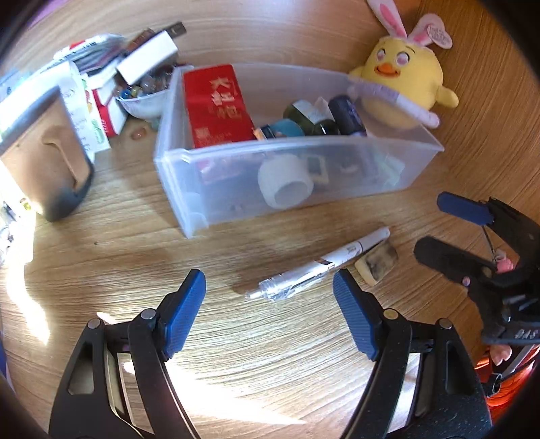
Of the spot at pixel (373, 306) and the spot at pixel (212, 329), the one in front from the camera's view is the spot at pixel (373, 306).
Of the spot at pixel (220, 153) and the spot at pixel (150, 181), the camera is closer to the spot at pixel (220, 153).
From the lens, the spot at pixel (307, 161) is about 122 mm away.
